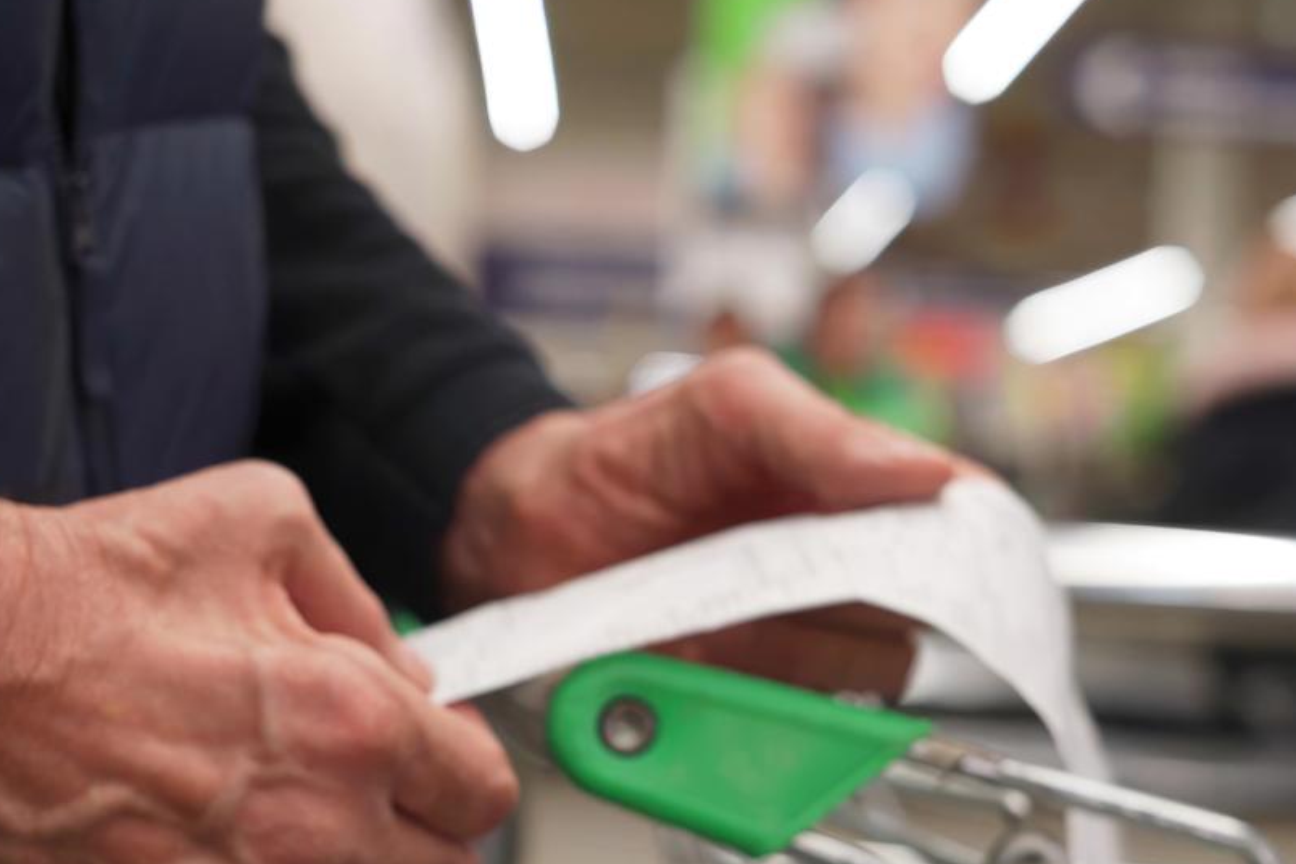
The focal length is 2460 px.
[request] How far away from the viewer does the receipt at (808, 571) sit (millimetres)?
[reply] 686
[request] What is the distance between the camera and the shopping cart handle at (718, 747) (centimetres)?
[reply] 67.8
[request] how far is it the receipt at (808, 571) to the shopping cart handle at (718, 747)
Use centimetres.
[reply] 5.5
